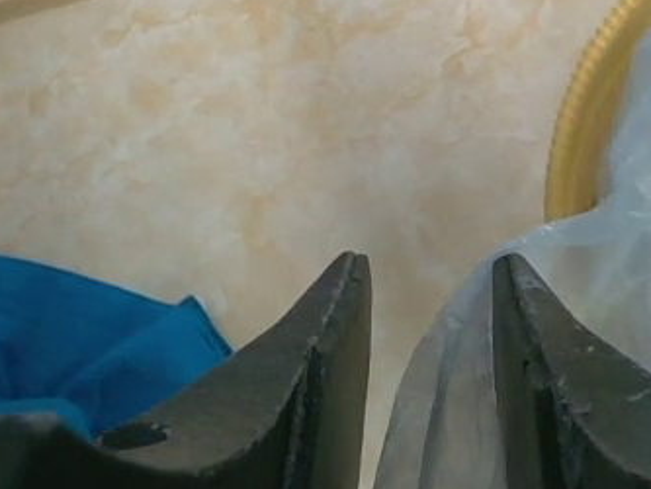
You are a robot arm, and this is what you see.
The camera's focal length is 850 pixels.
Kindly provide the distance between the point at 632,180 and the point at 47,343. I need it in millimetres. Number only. 407
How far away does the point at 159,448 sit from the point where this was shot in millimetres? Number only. 73
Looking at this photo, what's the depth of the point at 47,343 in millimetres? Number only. 503
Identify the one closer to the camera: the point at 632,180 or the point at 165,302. point at 632,180
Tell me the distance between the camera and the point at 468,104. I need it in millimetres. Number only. 489
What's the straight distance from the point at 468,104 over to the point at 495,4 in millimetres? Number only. 67
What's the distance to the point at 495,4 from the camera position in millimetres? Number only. 498
